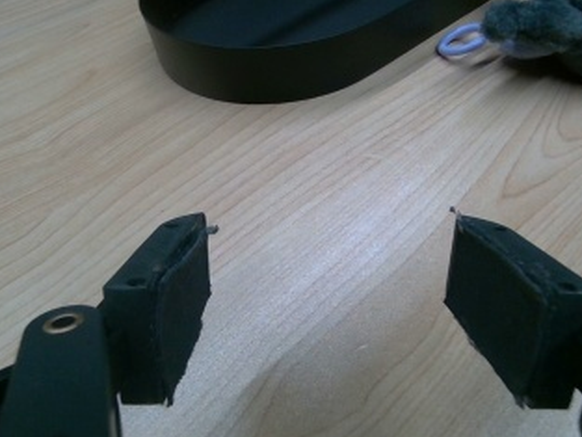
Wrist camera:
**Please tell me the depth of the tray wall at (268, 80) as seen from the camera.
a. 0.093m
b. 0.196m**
b

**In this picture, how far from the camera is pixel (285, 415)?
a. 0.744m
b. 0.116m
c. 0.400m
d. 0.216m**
b

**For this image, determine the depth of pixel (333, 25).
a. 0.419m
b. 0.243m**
b

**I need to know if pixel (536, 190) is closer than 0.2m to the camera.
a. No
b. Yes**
b

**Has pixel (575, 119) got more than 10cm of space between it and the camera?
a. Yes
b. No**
a

